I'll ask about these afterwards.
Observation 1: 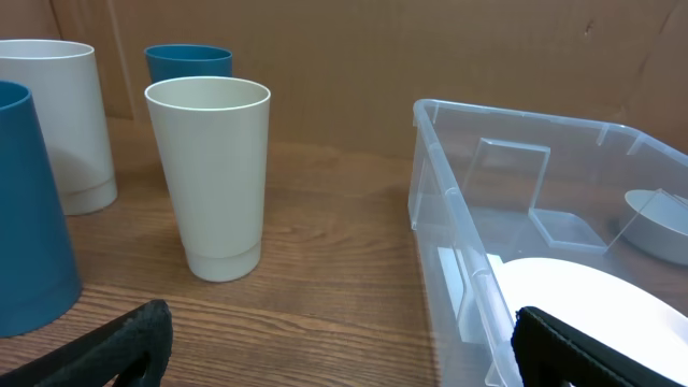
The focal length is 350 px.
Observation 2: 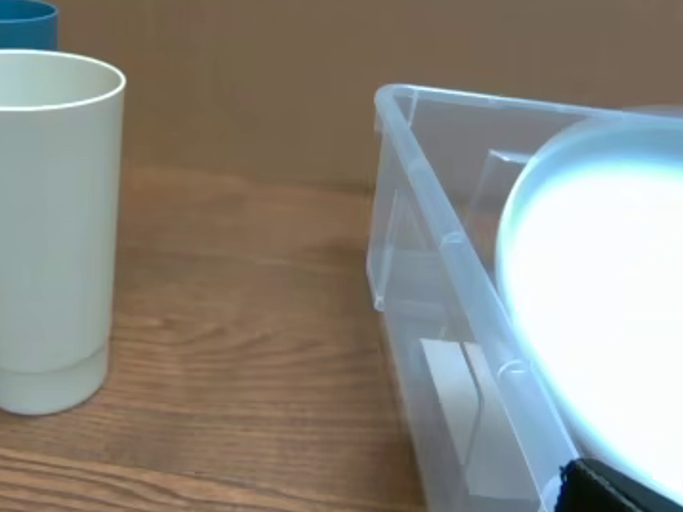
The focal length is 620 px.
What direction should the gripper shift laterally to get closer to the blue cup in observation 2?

Left

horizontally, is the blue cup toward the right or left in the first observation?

Left

